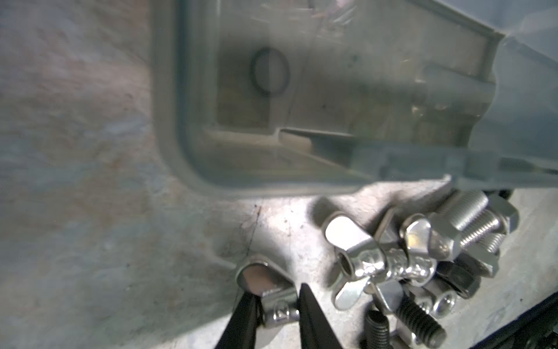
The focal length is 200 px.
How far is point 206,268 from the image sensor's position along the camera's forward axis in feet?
0.279

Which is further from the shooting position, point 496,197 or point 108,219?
point 496,197

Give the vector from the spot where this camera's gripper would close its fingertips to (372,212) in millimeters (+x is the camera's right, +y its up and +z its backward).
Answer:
(56, 33, -18)

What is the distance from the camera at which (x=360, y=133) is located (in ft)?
0.301

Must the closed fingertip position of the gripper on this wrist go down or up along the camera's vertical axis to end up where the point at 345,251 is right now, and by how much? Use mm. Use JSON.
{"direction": "up", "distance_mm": 17}

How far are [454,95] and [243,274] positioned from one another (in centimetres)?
13.5

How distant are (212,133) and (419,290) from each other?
0.540 feet

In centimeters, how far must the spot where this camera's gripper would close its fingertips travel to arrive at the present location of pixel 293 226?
3.1

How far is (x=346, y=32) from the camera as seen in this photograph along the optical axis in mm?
76

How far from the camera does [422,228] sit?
10.7 centimetres

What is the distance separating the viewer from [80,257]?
68 millimetres

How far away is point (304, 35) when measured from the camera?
0.236 ft

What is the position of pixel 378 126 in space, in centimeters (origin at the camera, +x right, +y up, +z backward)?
(5.0, 2.3, -9.4)

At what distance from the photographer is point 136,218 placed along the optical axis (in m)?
0.071

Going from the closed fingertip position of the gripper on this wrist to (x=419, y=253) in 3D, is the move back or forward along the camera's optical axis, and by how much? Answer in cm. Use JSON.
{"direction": "forward", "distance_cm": 1.9}

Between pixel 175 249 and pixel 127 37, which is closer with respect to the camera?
pixel 127 37

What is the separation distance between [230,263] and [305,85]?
7.8 cm

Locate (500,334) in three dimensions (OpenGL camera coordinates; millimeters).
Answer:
(268, -172, -232)

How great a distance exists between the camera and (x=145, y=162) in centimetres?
6.8

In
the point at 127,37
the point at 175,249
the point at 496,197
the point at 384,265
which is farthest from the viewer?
the point at 496,197

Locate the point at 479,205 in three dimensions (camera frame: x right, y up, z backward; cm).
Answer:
(12.4, -1.5, -11.9)

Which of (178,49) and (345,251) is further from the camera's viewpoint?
(345,251)

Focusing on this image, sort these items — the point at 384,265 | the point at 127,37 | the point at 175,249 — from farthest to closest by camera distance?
the point at 384,265
the point at 175,249
the point at 127,37

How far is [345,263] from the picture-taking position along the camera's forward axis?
0.102 metres

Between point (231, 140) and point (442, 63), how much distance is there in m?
0.107

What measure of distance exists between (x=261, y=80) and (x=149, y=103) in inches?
1.51

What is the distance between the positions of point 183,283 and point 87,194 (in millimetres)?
47
